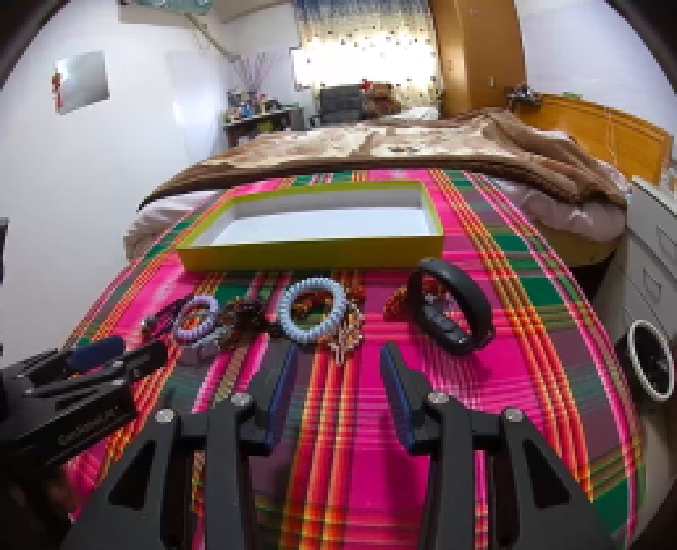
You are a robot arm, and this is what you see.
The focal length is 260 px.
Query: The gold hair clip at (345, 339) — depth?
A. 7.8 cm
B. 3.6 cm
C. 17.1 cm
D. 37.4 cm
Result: C
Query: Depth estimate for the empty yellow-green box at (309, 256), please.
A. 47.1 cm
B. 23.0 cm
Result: B
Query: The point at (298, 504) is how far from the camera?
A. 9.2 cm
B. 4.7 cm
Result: A
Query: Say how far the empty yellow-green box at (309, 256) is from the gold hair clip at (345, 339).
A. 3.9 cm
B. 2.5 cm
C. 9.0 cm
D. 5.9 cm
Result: C
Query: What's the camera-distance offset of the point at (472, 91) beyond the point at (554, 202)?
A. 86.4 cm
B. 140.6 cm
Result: A
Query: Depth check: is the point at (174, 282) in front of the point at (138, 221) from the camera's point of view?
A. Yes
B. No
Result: A
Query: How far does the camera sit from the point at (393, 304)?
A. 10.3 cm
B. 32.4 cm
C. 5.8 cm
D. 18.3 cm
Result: D
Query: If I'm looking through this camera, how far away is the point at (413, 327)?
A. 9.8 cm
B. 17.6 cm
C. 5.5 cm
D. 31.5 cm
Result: B
